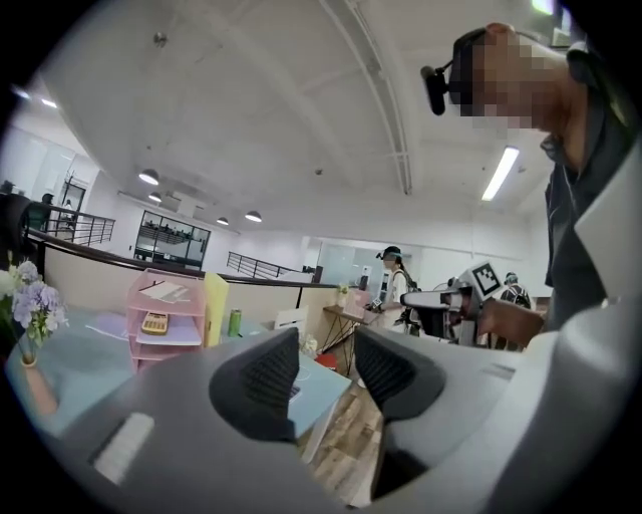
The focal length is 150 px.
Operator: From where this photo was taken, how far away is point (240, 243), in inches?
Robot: 262.1 in
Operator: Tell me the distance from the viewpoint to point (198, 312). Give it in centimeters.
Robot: 35.8 cm
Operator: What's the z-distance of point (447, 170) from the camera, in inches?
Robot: 89.5 in
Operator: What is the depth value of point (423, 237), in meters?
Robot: 3.059 m
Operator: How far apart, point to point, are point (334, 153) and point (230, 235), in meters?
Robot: 6.222 m
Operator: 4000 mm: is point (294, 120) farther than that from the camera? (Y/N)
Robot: N
